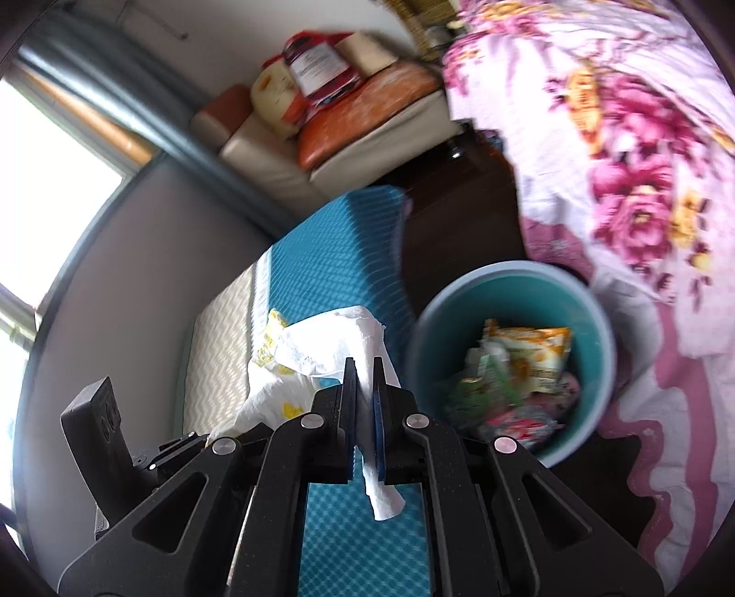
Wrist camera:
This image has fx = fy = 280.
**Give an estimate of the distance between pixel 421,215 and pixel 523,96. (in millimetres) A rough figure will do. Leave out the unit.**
873

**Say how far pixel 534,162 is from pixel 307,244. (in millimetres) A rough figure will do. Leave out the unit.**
391

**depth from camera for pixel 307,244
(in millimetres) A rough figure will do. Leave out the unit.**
479

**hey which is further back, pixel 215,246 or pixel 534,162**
pixel 215,246

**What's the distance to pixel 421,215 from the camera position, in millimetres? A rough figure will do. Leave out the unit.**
1139

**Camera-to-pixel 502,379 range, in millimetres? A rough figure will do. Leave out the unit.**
280

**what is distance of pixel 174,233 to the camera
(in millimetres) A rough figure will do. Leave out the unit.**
839

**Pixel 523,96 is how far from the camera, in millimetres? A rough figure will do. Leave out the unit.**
269

